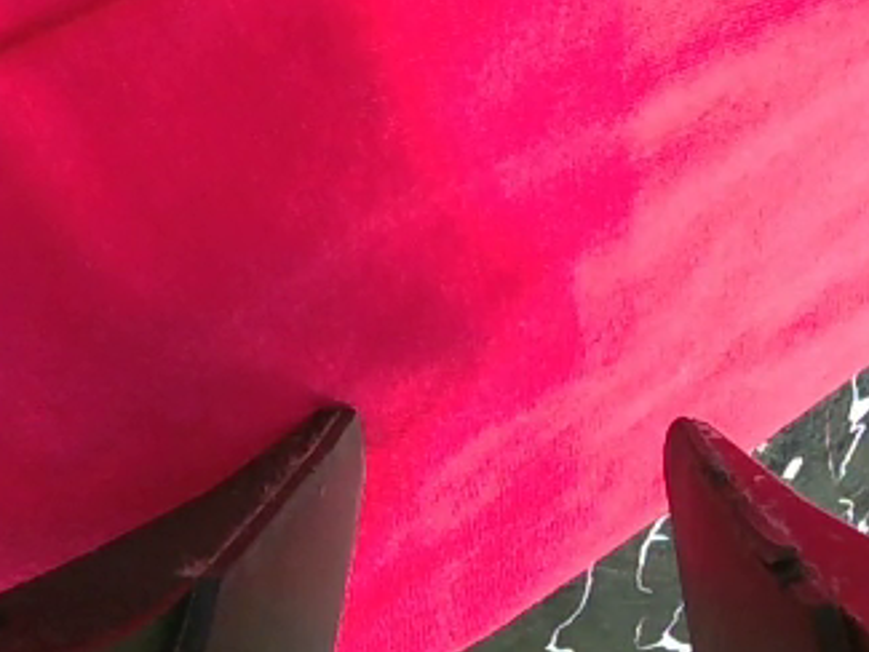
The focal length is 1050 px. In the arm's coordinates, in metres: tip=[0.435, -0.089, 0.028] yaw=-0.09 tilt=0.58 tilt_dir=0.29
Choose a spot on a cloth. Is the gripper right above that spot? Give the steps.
Cloth: pixel (512, 54)
Going straight down, the gripper lands at: (483, 410)
Offset right in the picture ≈ 0.003 m
Offset up in the picture ≈ 0.055 m
Picture right, in the arm's axes = (cos(yaw), sin(yaw)) = (cos(-0.09), sin(-0.09)) = (0.996, -0.090)
Picture up, in the arm's axes = (-sin(yaw), cos(yaw)) = (0.090, 0.996)
Move = offset right × picture right + offset up × picture up = 0.003 × (0.996, -0.090) + 0.055 × (0.090, 0.996) = (0.008, 0.055) m
Goal = tip + move = (0.435, -0.089) + (0.008, 0.055) = (0.443, -0.034) m
Length of the move = √(0.008² + 0.055²) = 0.056 m
Lined up (within 0.02 m)? 0.056 ≥ 0.02, so no
